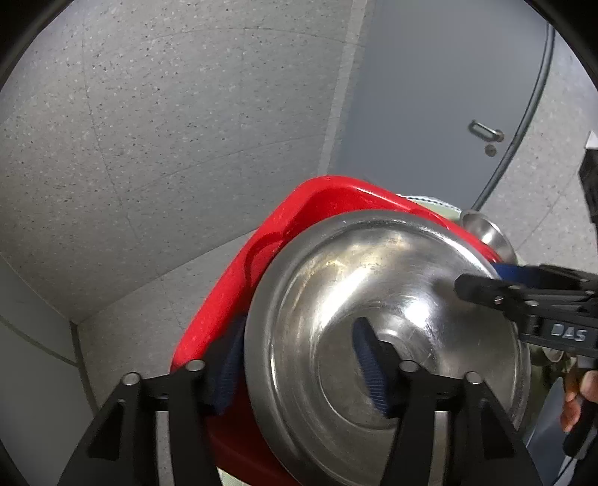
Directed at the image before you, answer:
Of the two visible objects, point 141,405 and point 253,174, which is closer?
point 141,405

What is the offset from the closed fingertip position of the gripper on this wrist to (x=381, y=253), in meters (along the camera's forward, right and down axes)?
(0.010, 0.053, -0.041)

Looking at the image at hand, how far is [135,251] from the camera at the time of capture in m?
0.934

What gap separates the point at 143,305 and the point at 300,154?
1.220 m

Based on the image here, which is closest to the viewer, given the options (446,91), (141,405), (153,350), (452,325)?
(141,405)

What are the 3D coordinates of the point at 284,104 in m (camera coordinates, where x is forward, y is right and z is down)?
(0.859, -0.066, -0.720)

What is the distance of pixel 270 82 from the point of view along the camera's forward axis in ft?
2.433

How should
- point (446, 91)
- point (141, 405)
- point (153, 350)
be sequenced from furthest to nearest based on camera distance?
1. point (153, 350)
2. point (446, 91)
3. point (141, 405)

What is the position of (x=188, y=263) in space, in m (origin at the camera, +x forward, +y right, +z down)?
(1.269, -0.662, 0.001)

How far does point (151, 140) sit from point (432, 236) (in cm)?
92.8

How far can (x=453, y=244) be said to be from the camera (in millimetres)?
132

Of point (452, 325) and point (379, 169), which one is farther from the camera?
point (379, 169)

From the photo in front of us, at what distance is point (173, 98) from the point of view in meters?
0.573

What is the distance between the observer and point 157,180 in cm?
77.8

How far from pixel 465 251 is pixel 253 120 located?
993mm

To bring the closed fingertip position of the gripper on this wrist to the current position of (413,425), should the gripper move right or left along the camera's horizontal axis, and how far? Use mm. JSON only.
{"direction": "right", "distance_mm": 31}

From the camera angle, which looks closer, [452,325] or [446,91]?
[452,325]

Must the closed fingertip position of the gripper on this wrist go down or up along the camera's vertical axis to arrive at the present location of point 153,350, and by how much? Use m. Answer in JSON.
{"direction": "down", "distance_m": 0.417}

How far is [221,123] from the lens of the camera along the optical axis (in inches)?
30.43

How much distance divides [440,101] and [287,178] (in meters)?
0.913

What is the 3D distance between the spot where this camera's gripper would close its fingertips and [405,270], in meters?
0.080

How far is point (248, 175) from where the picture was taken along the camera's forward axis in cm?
106.2

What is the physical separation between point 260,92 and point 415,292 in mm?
982

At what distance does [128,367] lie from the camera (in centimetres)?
86.3

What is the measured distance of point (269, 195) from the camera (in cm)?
124.9

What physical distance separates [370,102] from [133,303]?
176.0 cm

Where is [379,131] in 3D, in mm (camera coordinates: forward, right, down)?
(1050, 442, -722)
